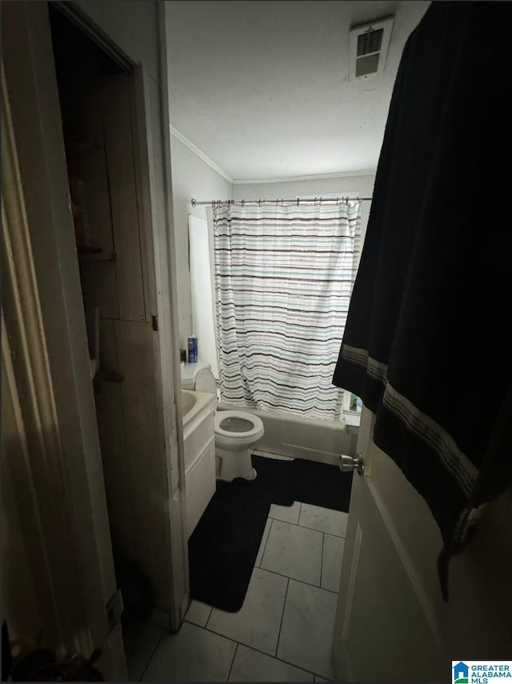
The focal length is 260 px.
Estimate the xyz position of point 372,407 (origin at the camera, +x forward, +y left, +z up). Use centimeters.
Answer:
(61, -28, -16)

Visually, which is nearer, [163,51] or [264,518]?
[163,51]

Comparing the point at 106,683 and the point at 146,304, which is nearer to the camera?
the point at 106,683

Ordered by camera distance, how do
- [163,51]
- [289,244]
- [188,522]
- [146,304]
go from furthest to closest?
[289,244] → [188,522] → [146,304] → [163,51]

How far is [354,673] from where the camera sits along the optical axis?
2.61 feet

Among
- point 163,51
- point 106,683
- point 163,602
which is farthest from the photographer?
point 163,602

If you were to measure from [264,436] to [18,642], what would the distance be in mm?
1934

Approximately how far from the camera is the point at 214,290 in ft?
7.09

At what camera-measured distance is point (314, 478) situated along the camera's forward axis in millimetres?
2049

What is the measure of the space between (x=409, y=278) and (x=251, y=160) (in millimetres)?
1829

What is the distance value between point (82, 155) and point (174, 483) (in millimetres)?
1174

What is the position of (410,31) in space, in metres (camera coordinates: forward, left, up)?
(0.33, -0.20, 0.40)

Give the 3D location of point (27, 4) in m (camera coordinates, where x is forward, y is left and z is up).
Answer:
(0.37, 0.33, 0.48)

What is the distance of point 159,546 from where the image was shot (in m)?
1.06

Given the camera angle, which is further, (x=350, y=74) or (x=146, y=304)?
(x=146, y=304)

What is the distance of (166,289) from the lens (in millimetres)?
853

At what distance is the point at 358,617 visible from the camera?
0.80 metres

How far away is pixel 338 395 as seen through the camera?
6.91ft

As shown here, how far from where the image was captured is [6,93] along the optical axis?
1.17 ft

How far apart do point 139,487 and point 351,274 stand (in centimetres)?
176

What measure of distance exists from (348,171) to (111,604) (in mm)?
2644

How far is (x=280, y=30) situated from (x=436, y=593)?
0.91 meters

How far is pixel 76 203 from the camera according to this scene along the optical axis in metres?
0.81
